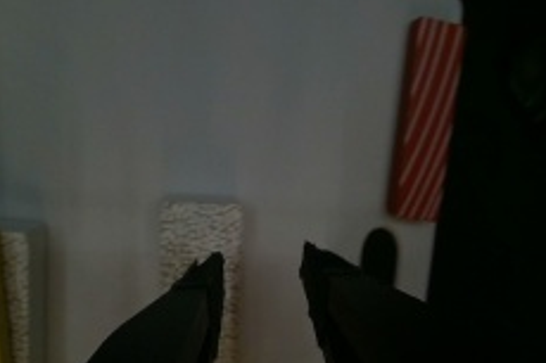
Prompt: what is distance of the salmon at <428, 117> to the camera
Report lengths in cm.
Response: 20.6 cm

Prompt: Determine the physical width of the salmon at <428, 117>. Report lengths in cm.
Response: 3.1 cm

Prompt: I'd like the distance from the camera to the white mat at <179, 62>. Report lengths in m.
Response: 0.189 m

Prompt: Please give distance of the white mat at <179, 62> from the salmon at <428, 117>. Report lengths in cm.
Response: 13.8 cm

